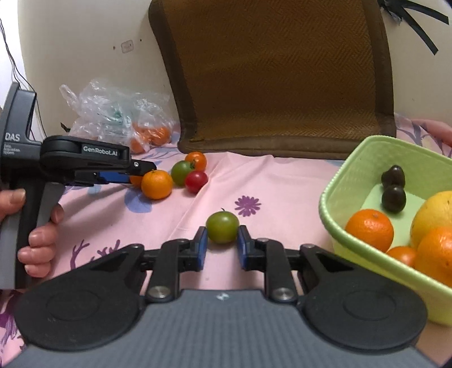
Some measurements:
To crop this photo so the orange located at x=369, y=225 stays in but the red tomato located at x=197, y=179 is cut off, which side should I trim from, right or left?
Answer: left
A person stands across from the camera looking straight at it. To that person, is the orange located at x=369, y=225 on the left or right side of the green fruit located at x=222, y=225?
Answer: left
